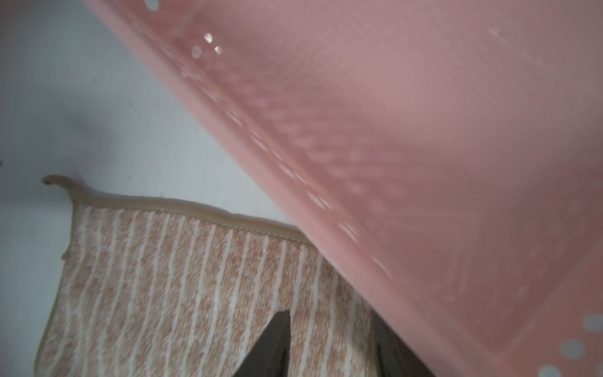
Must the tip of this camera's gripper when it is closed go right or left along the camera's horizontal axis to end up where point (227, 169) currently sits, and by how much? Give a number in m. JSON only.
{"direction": "left", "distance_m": 0.062}

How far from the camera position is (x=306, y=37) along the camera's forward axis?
0.492 feet

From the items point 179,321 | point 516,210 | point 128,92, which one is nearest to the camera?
point 516,210

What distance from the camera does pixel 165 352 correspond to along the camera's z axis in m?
0.142

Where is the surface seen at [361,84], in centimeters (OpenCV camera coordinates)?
(3.7, -6.7, 14.1)

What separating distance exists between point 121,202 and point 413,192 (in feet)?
0.695

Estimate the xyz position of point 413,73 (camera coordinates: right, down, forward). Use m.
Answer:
(0.069, -0.071, 0.136)

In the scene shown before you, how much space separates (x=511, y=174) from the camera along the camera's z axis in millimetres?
123

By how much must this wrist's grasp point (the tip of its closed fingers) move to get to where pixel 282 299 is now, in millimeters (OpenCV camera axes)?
(-20, 13, 41)

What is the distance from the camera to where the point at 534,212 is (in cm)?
12.1

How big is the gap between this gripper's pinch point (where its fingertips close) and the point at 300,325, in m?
0.046

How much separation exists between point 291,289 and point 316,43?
6.19 inches

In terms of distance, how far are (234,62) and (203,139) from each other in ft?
0.191

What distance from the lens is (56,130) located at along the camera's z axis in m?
0.182

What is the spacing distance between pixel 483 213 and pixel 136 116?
255 millimetres

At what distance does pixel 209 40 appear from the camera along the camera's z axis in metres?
0.164

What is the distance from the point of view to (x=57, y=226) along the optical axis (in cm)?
16.9

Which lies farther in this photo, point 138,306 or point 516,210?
point 138,306

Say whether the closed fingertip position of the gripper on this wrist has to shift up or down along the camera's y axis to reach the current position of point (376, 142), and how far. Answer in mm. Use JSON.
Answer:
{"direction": "up", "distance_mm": 81}

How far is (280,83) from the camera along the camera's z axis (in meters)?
0.150

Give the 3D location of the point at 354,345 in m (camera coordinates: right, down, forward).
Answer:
(0.029, 0.085, 0.126)

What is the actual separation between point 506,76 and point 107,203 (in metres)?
0.289

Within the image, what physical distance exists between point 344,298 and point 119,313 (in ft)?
0.526

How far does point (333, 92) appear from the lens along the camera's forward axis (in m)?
0.143

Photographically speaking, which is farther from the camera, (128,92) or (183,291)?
(128,92)

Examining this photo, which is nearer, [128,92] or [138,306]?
[138,306]

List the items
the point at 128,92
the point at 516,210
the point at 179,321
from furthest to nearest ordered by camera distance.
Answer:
the point at 128,92, the point at 179,321, the point at 516,210
